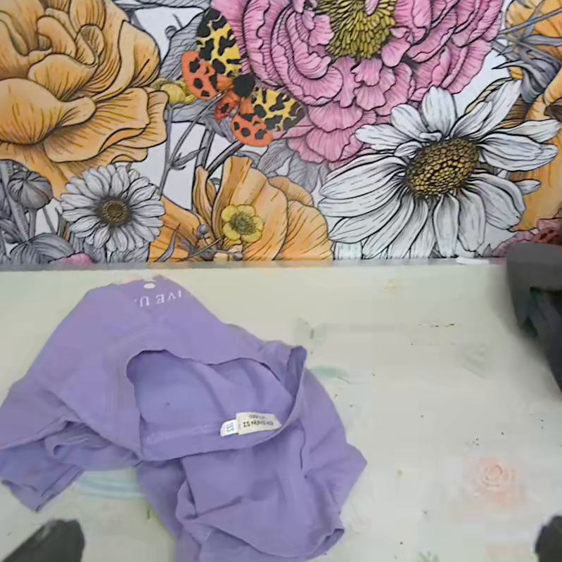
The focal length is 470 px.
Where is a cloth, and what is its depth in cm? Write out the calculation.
Location: (141, 374)
Edge pixels: (35, 360), (339, 515)
Size in pixels = √((339 − 35)² + (515 − 360)²) = 341 px
Real size ≈ 28.5 cm
Depth = focal length × real size ÷ size in pixels = 470 × 28.5 ÷ 341 = 39.3 cm
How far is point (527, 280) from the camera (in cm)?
61.7
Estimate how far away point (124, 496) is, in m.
0.394
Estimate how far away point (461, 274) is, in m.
0.688
